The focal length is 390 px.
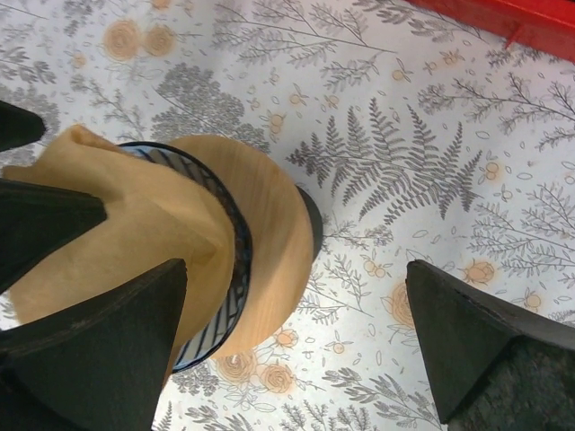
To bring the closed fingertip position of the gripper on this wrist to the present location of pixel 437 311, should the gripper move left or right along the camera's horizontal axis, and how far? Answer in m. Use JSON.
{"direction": "right", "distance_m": 0.042}

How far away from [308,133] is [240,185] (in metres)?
0.153

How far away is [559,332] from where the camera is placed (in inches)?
2.95

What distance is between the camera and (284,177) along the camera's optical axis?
0.643 ft

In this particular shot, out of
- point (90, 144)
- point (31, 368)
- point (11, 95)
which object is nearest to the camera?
point (31, 368)

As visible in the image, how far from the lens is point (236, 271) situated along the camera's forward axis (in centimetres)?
14.7

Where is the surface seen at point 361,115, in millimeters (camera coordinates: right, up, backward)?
(62, 84, -326)

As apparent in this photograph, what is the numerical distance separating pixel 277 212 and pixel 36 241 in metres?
0.102

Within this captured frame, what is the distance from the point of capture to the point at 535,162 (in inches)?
11.55

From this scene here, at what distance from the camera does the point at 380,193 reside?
0.323 meters

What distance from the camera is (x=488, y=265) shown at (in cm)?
30.4

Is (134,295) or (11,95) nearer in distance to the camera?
(134,295)

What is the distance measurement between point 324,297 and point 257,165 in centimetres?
17.6

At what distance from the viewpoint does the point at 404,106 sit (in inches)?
12.47

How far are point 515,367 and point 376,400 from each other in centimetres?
28.8

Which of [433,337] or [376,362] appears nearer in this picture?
[433,337]

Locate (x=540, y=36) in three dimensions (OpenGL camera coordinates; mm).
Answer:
(178, 126, -268)

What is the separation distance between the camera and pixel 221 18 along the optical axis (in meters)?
0.355

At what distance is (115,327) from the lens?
0.093 m

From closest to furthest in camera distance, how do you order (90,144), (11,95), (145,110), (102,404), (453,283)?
(102,404), (453,283), (90,144), (145,110), (11,95)

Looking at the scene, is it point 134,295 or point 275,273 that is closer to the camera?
point 134,295

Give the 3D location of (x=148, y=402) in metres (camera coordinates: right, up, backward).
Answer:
(-0.040, -0.055, -0.113)

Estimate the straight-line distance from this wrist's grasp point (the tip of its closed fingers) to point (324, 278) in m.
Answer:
0.193

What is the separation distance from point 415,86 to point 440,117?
0.106ft

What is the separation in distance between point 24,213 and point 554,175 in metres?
0.335

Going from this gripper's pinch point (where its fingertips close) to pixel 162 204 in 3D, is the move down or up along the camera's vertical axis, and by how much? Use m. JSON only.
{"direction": "up", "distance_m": 0.024}

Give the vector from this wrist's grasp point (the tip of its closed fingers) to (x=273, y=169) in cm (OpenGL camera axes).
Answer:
(-1.0, 4.3, -4.8)
